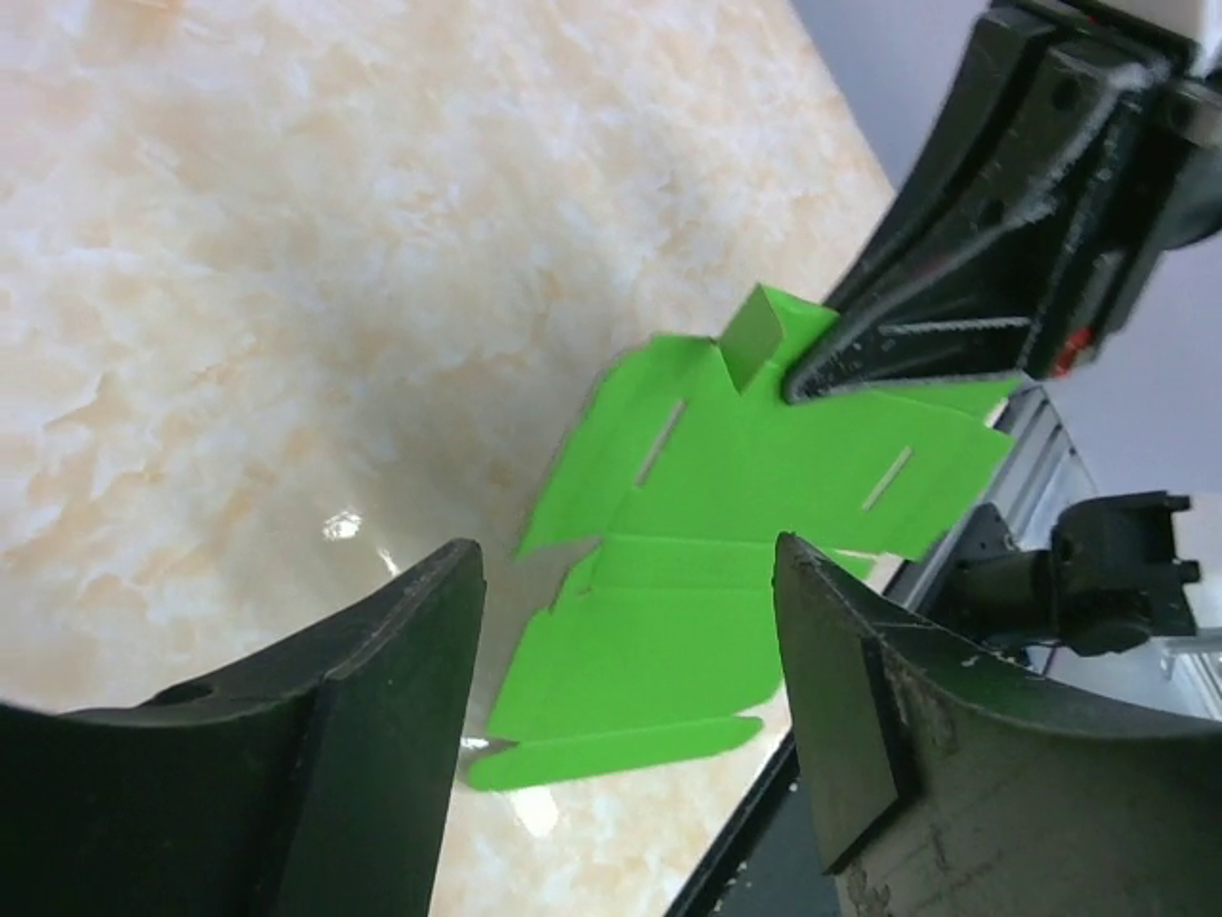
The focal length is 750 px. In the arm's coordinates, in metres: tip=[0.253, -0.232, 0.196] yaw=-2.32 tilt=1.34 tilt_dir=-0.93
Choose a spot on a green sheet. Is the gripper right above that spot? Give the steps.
Green sheet: at (690, 467)
Going straight down, the gripper lands at: (351, 662)
Error right in the image: about 0.066 m
Error up in the image: about 0.055 m
Image right, in the arm's axes = (cos(yaw), sin(yaw)) = (cos(-2.32), sin(-2.32)) = (-0.681, -0.732)
Image up, in the arm's axes = (-sin(yaw), cos(yaw)) = (0.732, -0.681)
Move = error right * image right + error up * image up = 0.066 * (-0.681, -0.732) + 0.055 * (0.732, -0.681) = (-0.005, -0.086) m
Target = tip + move = (0.253, -0.232) + (-0.005, -0.086) = (0.248, -0.318) m
Length of the move = sqrt((-0.005)^2 + (-0.086)^2) = 0.086 m
Lined up (within 0.02 m)? 0.086 >= 0.02, so no
